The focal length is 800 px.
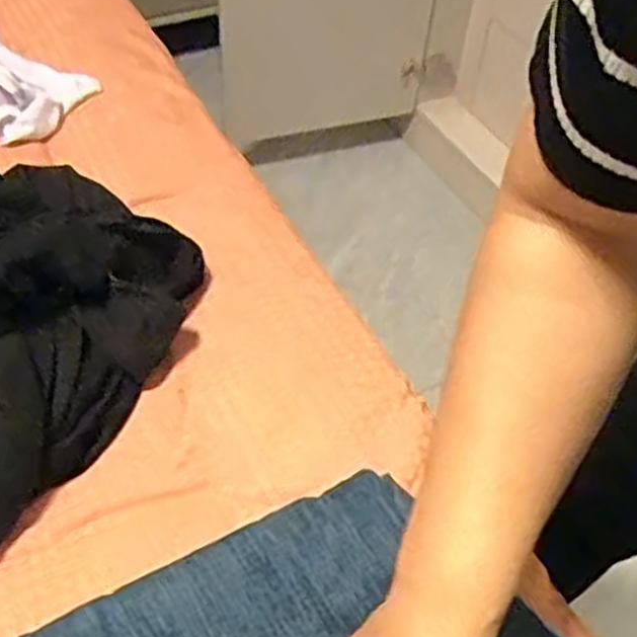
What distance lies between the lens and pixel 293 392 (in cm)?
68.7

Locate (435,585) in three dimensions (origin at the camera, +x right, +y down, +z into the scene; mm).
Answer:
(54, 124, 367)

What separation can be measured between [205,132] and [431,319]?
2.122 feet

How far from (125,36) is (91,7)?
7.4 centimetres

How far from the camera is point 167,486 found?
619mm

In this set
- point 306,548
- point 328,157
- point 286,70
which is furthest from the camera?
point 328,157

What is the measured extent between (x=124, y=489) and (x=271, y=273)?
27.2cm

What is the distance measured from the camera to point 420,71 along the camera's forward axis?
1725 millimetres

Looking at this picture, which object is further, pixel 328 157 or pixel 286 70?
pixel 328 157

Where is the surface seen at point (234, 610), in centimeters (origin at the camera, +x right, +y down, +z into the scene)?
(-5.4, 18.6, 49.6)

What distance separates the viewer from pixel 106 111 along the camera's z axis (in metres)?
0.978

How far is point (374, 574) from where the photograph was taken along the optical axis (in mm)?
513

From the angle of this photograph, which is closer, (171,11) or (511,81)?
(511,81)

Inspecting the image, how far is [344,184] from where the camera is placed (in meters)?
1.775

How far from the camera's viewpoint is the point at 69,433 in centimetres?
62.0

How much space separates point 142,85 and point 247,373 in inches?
19.24

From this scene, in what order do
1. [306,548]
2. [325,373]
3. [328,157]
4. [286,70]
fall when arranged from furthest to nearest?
[328,157] > [286,70] > [325,373] > [306,548]

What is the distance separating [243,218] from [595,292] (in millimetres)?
537

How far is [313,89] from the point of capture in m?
1.632

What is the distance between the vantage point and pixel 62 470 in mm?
613

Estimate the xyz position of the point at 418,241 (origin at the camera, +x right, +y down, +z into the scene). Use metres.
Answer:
(0.197, -0.150, 1.646)

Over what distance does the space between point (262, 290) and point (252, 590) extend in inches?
13.23
